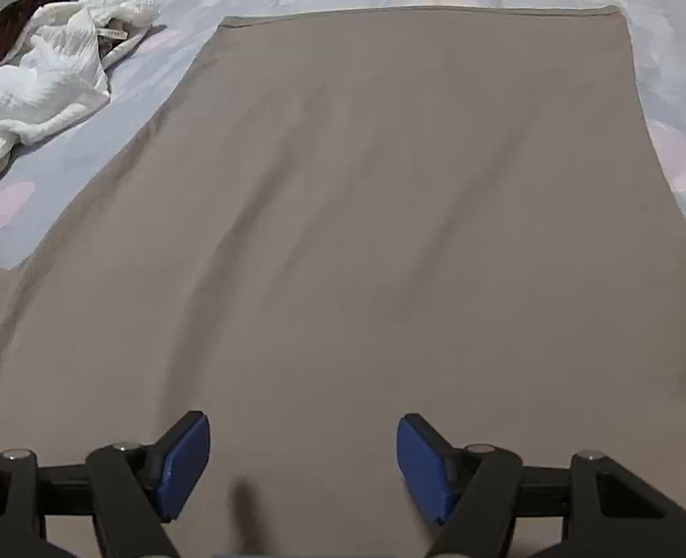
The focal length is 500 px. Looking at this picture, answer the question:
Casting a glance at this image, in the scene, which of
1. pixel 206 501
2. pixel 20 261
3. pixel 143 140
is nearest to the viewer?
pixel 206 501

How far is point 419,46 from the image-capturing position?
1.237 ft

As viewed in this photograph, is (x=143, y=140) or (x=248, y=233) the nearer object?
(x=248, y=233)

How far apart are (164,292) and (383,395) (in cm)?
13.2

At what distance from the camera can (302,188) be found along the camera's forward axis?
0.29 meters

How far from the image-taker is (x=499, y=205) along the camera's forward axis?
0.809 ft

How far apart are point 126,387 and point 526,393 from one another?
0.578 feet

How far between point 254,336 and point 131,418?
68 millimetres

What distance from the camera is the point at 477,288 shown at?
8.56 inches

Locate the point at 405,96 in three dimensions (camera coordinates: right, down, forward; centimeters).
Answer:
(4.4, -12.5, 33.0)

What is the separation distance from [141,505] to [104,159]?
1.223ft

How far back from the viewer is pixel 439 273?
0.23m

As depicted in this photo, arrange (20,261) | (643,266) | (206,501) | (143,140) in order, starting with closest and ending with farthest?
(206,501) → (643,266) → (20,261) → (143,140)

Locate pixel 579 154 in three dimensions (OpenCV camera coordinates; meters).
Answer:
(0.136, -0.071, 0.260)

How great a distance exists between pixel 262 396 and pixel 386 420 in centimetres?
5.3

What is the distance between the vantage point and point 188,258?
0.27 m

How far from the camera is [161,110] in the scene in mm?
386

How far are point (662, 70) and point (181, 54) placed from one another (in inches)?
18.38

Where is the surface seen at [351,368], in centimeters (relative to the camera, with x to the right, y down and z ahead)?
(0.3, 3.7, 20.5)

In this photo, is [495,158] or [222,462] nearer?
[222,462]

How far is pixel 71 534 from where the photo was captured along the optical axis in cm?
15.9

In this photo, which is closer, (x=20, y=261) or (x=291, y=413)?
(x=291, y=413)

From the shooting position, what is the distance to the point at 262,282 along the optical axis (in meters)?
0.25
